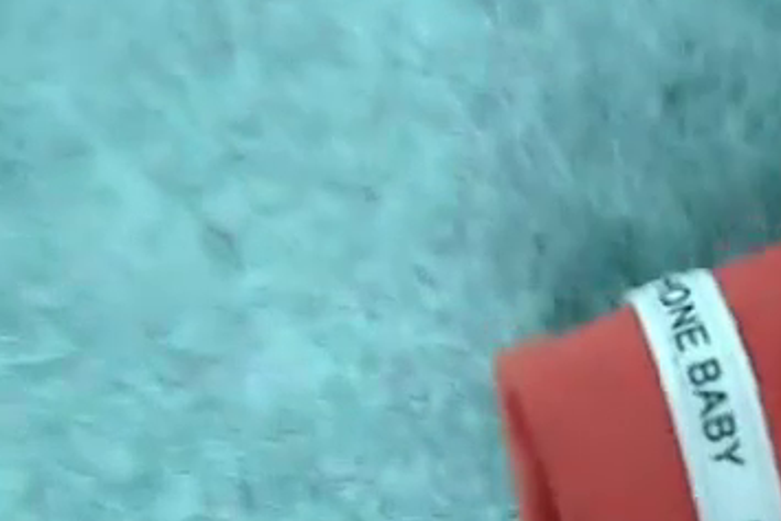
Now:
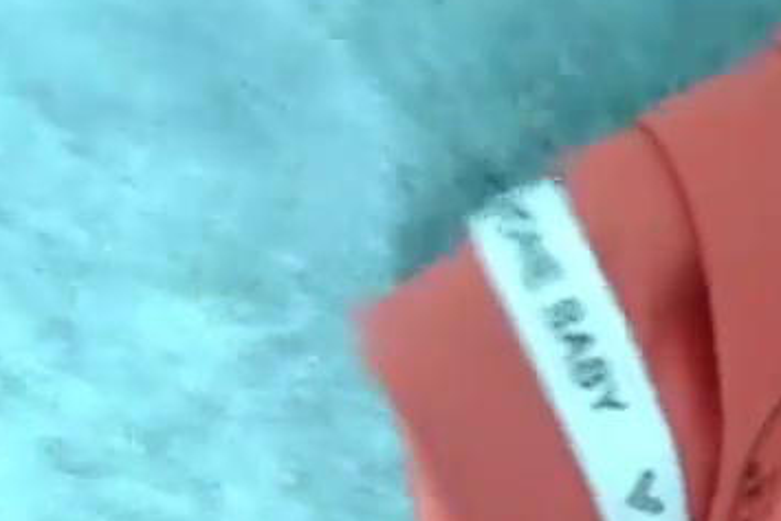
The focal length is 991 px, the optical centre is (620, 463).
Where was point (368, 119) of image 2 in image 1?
[109, 179]
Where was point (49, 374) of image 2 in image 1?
out of view
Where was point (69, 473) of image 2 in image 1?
out of view
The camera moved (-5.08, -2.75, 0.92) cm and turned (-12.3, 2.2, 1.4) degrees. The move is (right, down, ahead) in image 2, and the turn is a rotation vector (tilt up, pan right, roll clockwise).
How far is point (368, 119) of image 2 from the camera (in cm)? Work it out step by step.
In image 1: (109, 179)
Lens distortion: small
With the camera's turn undone = (109, 179) rotated by (12.3, -2.2, -1.4) degrees = (-1, -65)
Shift in x = -1 - 368 = -369 px
Pixels from centre = -1 - 620 = -621 px
Depth = (focal length * move right - pixels from centre * move ahead) / shift = (991 * (-5.08) - (-621) * 0.92) / (-369) = (-5034.28 - (-571.32)) / (-369) = -4462.96 / (-369) = 12.1 cm
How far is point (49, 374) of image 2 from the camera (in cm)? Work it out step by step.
In image 1: out of view, so can't triangulate
Depth ~ 13.5 cm
